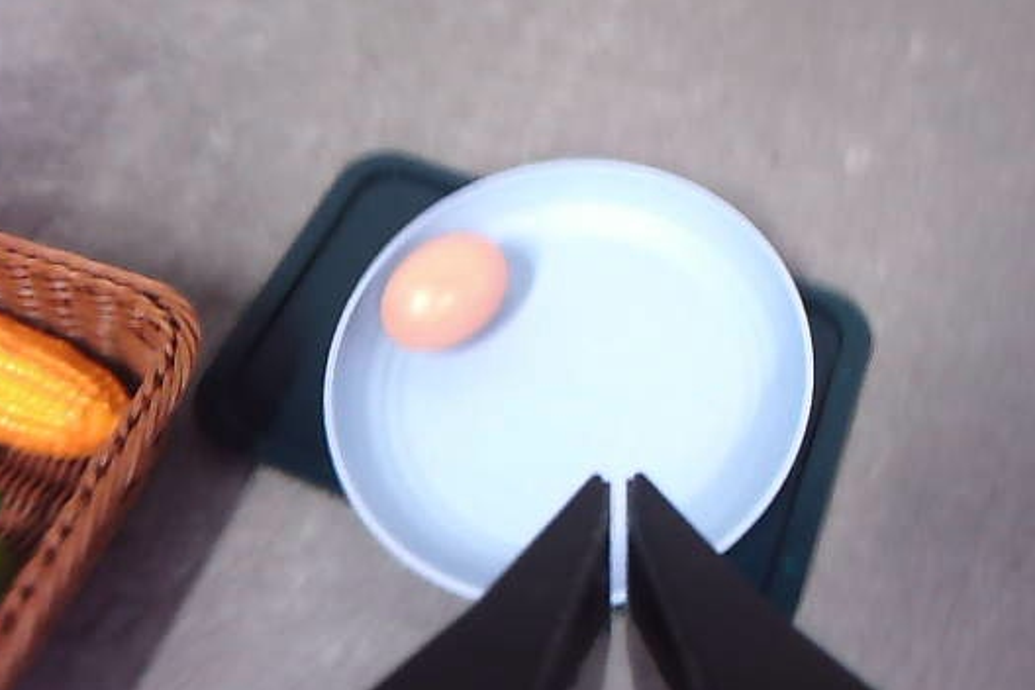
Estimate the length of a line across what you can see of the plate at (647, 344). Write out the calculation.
Real size ≈ 19.8 cm
Edge pixels: (326, 413), (806, 323)
Size in pixels = sqrt((806 - 326)^2 + (413 - 323)^2) = 488 px
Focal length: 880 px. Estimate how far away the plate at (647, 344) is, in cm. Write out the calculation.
Distance from the camera = focal length * real size / size in pixels = 880 * 19.8 / 488 = 35.7 cm
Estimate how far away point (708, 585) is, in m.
0.090
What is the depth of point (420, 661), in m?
0.076
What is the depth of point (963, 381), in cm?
38.9
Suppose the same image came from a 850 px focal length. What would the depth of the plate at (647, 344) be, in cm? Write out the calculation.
Distance from the camera = focal length * real size / size in pixels = 850 * 19.8 / 488 = 34.5 cm
